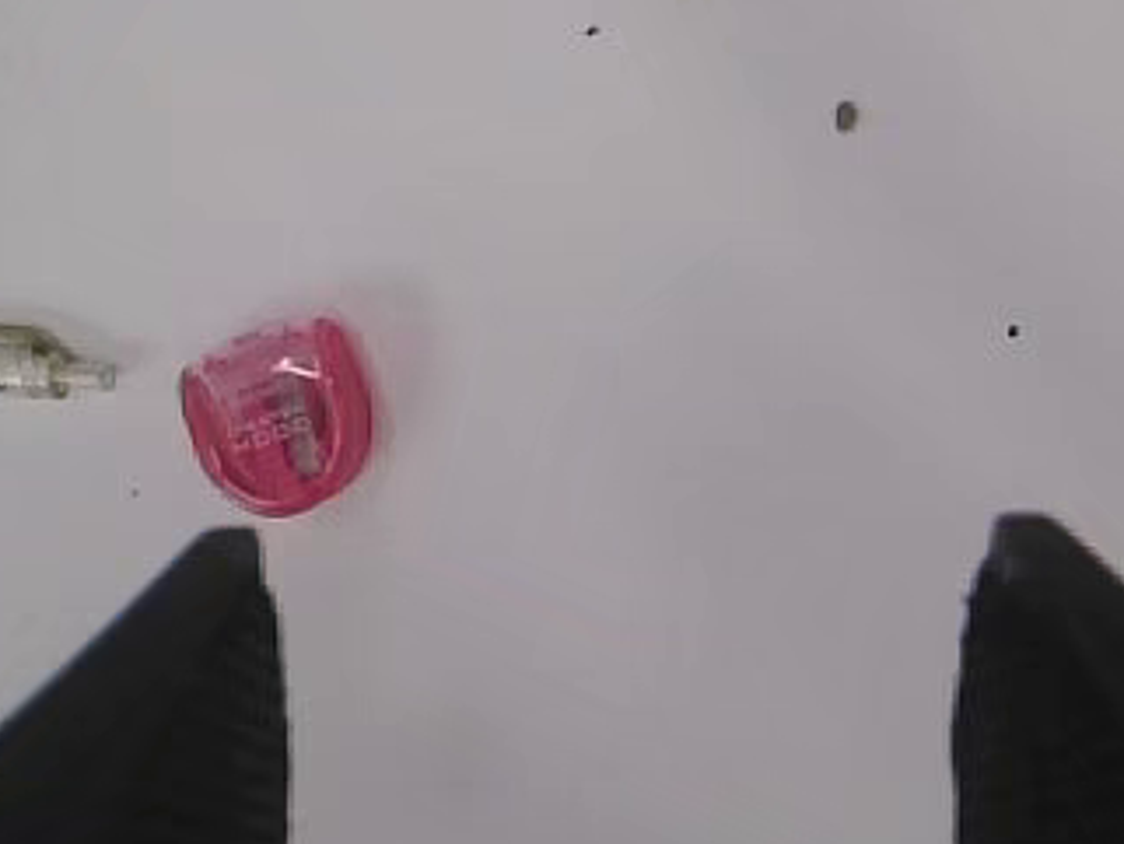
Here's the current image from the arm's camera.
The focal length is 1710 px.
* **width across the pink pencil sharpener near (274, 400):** 0.039 m
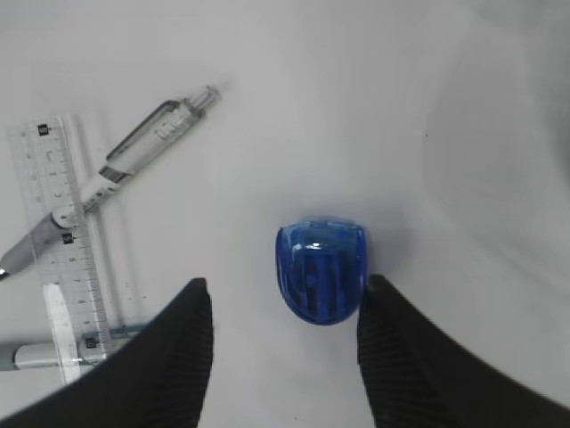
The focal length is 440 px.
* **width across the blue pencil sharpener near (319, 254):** 0.036 m
